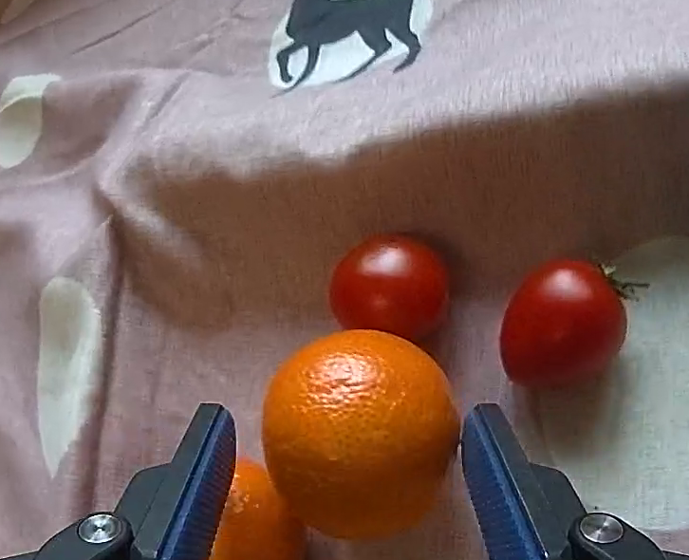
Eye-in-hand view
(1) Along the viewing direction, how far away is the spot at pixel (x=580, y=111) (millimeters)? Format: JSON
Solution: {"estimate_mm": 123}
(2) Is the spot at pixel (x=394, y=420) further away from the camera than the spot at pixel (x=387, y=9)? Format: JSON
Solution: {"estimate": false}
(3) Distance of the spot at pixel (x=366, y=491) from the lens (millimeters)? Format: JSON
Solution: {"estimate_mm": 107}
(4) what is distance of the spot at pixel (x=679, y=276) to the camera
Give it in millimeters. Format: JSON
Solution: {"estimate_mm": 128}
